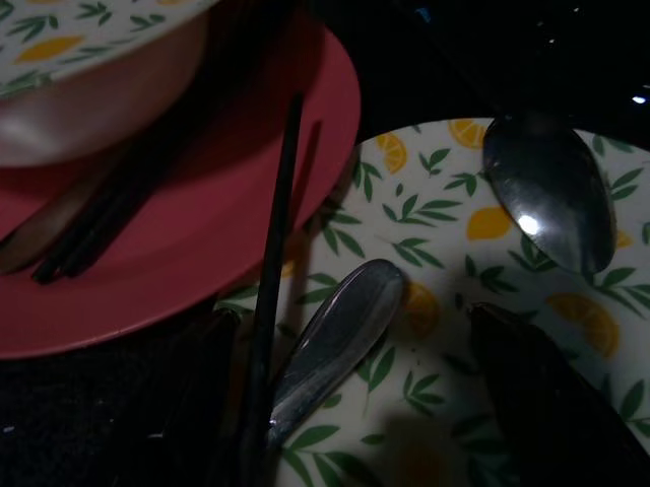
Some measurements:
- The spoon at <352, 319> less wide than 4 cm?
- yes
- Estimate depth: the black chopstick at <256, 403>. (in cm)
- 9.0 cm
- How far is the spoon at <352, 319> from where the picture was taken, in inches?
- 4.6 in
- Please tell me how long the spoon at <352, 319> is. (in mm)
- 53 mm
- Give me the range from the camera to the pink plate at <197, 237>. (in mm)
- 142 mm
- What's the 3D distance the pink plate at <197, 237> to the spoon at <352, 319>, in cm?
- 6.3 cm
